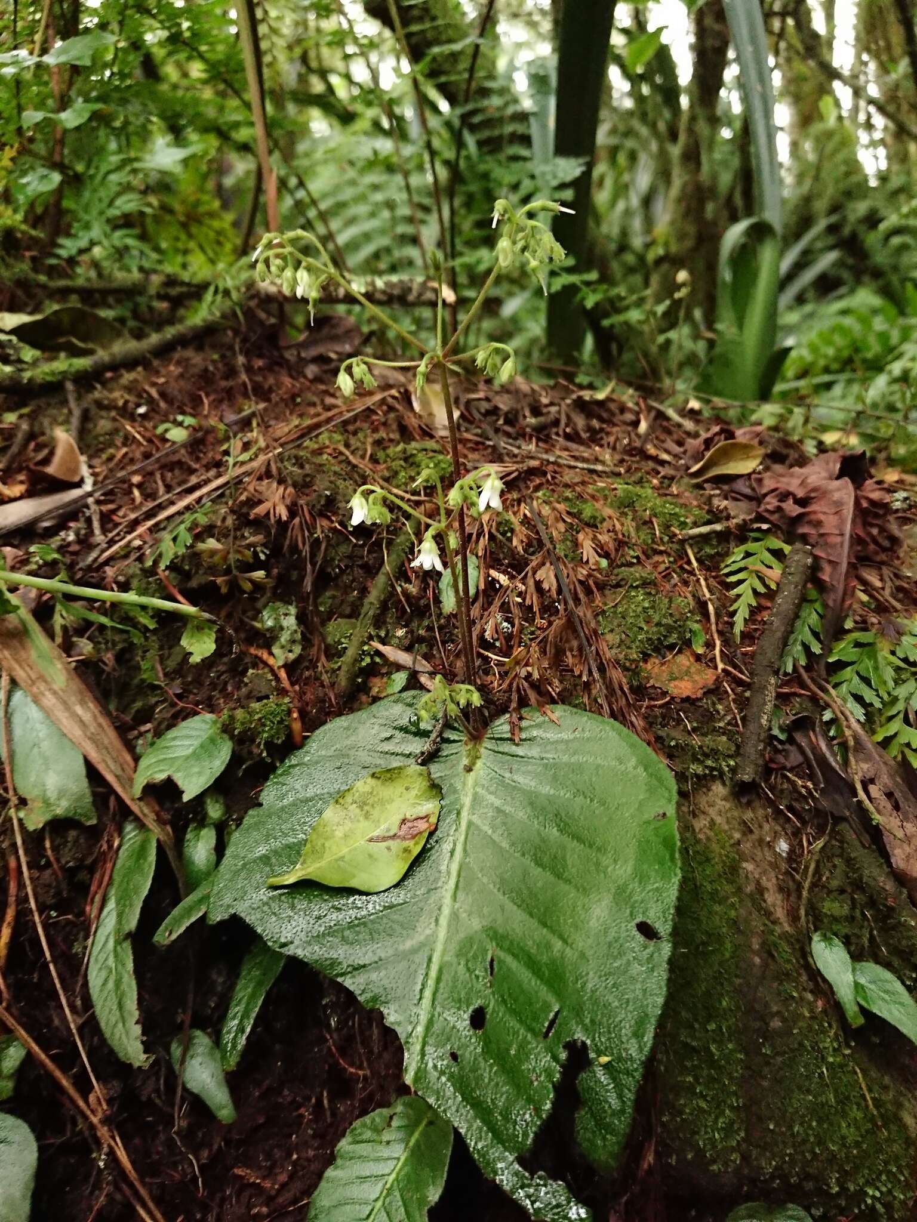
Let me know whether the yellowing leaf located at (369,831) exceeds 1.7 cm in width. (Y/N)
Y

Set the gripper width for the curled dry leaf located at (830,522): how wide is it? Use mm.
It measures about 53 mm.

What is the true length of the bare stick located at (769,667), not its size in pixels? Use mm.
I'd put the bare stick located at (769,667) at 126 mm.

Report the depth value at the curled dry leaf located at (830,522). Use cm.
It's roughly 44.0 cm from the lens.

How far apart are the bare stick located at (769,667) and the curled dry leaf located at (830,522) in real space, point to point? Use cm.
Straight line: 9.2 cm.

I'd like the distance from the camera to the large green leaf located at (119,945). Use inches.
Depth: 14.2 in.

